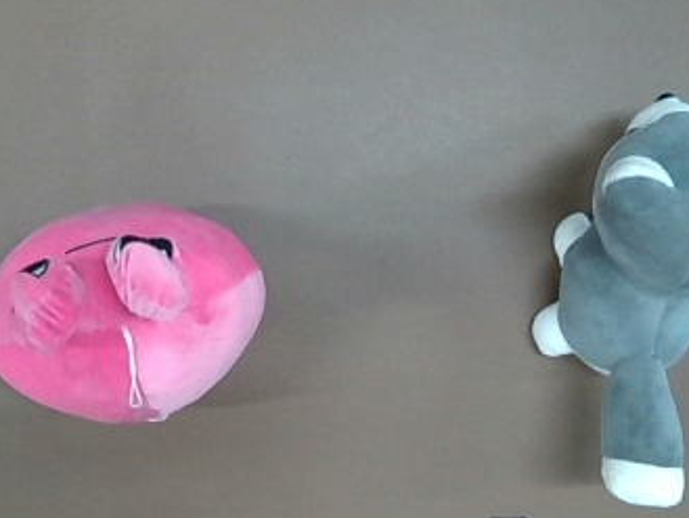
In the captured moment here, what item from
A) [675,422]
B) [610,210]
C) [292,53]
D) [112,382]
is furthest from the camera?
[292,53]

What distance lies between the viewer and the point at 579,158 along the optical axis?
0.646m

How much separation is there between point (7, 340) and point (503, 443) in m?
0.390

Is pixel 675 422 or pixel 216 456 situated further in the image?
pixel 216 456

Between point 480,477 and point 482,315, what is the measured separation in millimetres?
131

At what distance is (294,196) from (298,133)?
49 millimetres

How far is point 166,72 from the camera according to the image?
2.012 ft

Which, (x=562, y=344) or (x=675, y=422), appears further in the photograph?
(x=562, y=344)

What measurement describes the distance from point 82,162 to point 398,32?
264mm

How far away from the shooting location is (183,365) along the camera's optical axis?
50.1cm

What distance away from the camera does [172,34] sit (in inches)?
24.08

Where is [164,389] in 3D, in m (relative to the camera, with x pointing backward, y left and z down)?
(-0.503, 0.113, 0.081)

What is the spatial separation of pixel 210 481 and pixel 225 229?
0.689ft

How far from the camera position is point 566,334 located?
2.019 feet

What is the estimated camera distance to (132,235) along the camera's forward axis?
466 mm

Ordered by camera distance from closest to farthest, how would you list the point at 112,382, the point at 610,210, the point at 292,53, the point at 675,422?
the point at 112,382, the point at 610,210, the point at 675,422, the point at 292,53

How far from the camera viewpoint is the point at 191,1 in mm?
611

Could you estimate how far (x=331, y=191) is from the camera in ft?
2.073

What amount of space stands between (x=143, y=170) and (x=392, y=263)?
0.206m

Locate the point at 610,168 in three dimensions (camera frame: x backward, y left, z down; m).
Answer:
(-0.517, -0.167, -0.057)

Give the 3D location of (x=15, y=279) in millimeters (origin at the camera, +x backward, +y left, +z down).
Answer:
(-437, 181, 11)

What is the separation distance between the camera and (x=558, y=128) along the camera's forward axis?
25.30 inches

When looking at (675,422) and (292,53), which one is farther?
(292,53)
